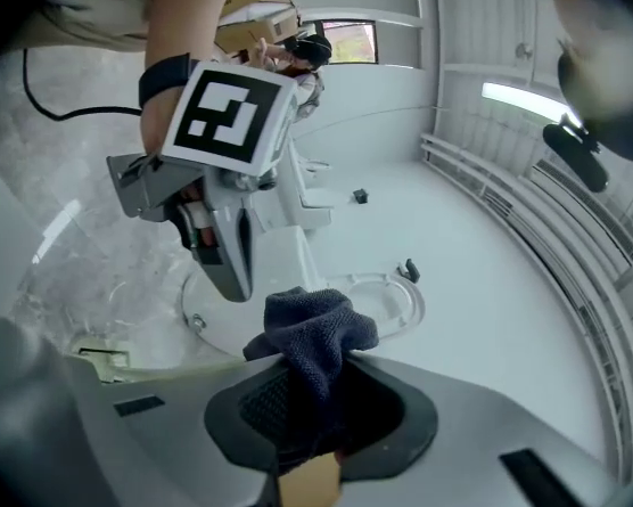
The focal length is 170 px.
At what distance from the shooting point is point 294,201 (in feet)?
4.465

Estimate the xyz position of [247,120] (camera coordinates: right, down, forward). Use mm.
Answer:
(-35, -68, 73)

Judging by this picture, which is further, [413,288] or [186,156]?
[413,288]

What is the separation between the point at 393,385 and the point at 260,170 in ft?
0.402

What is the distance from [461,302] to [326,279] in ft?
3.210

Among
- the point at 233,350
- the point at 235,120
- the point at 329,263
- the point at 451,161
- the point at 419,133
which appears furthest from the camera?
the point at 419,133

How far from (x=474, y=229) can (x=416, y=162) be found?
5.917ft

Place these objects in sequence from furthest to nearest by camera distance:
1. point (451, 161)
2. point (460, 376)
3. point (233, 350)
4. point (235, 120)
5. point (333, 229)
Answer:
point (451, 161) → point (333, 229) → point (460, 376) → point (233, 350) → point (235, 120)

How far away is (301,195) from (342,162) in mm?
1621

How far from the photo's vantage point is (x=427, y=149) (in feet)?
7.492

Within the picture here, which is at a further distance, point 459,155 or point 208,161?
point 459,155

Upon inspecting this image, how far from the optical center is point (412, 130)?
226.3 cm

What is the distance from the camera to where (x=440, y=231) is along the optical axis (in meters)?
1.421

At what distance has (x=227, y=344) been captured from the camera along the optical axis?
496mm

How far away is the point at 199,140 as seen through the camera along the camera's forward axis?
2.92 inches

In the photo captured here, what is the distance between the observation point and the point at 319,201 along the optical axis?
1.474 meters

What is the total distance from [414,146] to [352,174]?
1300mm

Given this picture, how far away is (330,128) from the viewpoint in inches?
85.87

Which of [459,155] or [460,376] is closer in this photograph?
[460,376]

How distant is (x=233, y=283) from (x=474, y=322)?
54.04 inches

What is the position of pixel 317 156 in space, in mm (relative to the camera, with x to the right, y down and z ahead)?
(-2, -1459, 2429)

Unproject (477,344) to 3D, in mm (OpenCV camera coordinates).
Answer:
(1003, 554, 733)

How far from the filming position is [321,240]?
1584 mm
